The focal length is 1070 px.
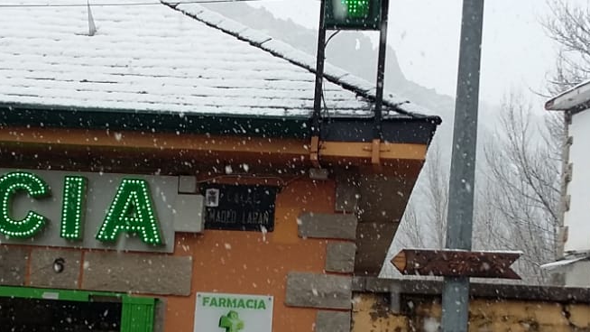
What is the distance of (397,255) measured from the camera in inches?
257

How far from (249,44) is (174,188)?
1679mm

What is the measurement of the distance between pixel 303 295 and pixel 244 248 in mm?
561

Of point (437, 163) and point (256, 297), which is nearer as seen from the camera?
point (256, 297)

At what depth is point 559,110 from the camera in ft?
68.0

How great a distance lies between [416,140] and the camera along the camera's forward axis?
7.49m

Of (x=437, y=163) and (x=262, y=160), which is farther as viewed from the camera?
(x=437, y=163)

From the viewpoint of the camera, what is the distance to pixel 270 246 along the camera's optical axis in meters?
7.84

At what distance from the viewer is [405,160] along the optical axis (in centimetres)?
748

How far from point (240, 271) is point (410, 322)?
1.29 m

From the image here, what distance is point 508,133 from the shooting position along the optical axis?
44254mm

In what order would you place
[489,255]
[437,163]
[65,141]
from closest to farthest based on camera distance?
[489,255], [65,141], [437,163]

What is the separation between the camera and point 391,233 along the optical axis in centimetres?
1130

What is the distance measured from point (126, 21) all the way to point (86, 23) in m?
0.36

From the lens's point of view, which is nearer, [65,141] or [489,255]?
[489,255]

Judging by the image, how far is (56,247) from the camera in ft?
26.1

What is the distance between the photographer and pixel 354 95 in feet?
26.2

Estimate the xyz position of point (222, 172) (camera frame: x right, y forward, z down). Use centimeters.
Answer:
(-54, 794, 5)

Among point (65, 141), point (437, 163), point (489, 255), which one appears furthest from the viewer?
point (437, 163)

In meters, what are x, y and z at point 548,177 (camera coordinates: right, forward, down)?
(9.11, 38.70, 0.42)

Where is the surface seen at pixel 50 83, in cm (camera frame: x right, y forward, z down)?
(-187, 817, -63)

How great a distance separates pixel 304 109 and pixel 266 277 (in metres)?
1.26

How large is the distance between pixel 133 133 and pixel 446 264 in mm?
2520
